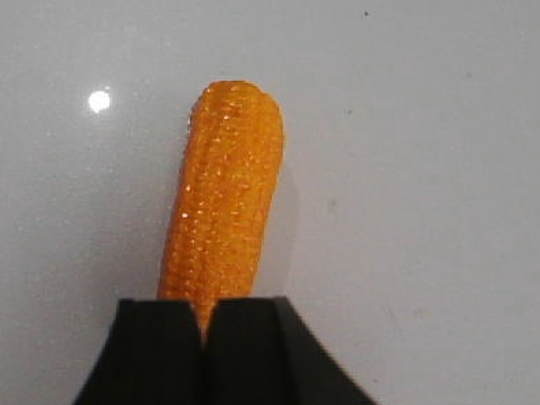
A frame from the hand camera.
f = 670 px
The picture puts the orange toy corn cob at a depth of 294 millimetres.
